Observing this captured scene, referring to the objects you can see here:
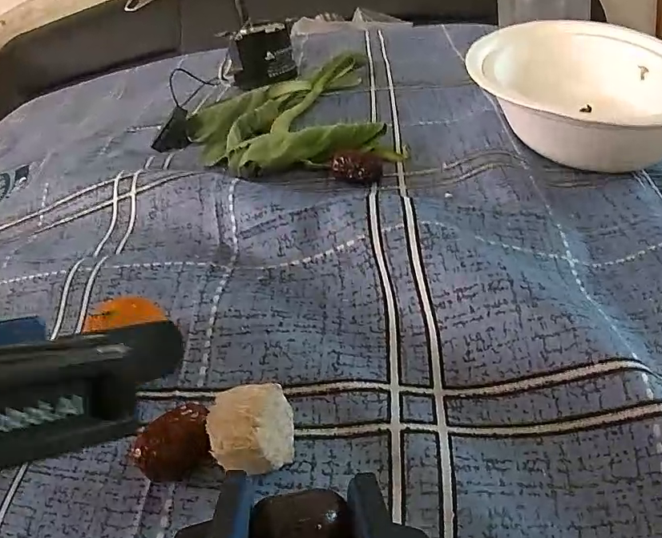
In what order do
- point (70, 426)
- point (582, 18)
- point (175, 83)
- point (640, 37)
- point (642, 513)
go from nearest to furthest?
1. point (70, 426)
2. point (642, 513)
3. point (640, 37)
4. point (582, 18)
5. point (175, 83)

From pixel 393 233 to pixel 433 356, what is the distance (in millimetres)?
53

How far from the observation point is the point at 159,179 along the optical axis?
0.27m

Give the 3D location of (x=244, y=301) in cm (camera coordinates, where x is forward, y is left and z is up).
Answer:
(19.9, 3.5, -1.3)

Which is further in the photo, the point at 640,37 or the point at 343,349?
the point at 640,37

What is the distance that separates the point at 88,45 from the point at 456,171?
4.710ft

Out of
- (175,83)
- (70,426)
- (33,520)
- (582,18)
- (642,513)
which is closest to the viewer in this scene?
(70,426)

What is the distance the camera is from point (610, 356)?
139mm

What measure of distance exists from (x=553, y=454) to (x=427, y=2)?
121.3cm

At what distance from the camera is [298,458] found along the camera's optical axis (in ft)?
0.47

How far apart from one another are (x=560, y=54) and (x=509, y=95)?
0.10m

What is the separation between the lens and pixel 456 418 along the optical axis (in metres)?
0.15

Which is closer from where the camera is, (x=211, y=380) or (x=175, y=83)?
(x=211, y=380)

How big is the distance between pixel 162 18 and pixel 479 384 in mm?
1384

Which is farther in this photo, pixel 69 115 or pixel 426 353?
pixel 69 115

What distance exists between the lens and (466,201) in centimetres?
22.9

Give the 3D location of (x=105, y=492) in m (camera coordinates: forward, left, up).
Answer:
(0.141, 0.076, -0.073)

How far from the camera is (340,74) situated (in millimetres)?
390

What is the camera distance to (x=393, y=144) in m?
0.30

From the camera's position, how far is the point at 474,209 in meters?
0.22

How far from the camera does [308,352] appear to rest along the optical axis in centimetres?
17.4

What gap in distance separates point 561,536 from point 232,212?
20.0 centimetres

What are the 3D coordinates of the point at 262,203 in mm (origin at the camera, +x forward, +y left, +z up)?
(230, 32, 31)
